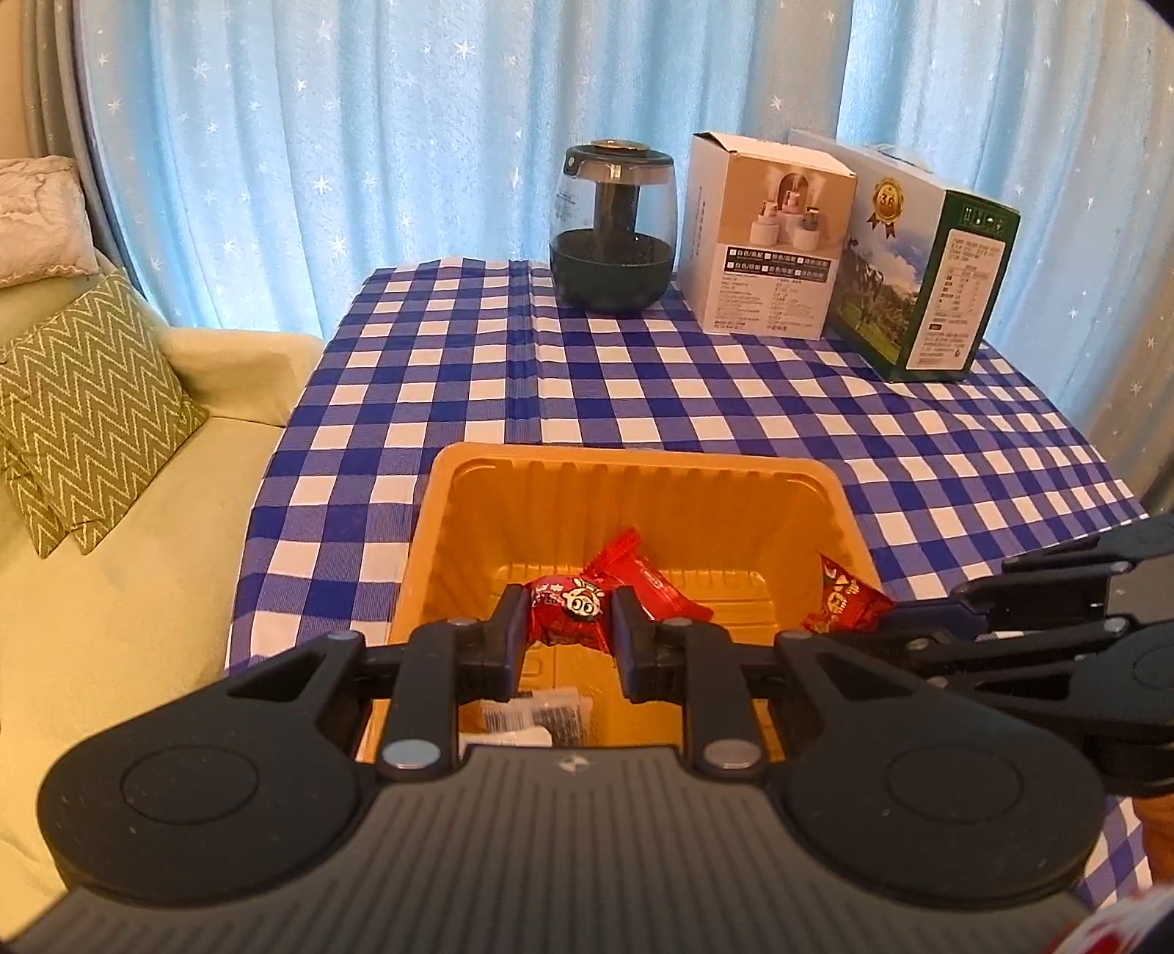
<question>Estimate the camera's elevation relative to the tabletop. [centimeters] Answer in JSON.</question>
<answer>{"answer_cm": 23.8}</answer>
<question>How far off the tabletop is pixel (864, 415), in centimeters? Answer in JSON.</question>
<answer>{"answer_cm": 0.0}</answer>
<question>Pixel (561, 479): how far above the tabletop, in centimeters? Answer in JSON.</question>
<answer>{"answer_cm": 5.0}</answer>
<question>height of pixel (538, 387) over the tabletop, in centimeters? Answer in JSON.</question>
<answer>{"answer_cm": 0.0}</answer>
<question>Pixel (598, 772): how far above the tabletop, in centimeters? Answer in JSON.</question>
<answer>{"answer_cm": 17.3}</answer>
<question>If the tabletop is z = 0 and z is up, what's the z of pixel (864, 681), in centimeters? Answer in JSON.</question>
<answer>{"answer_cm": 16.4}</answer>
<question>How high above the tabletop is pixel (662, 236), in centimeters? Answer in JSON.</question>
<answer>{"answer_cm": 7.7}</answer>
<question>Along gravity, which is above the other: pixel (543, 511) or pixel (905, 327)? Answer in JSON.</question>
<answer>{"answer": "pixel (905, 327)"}</answer>
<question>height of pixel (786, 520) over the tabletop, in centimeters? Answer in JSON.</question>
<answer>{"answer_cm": 3.1}</answer>
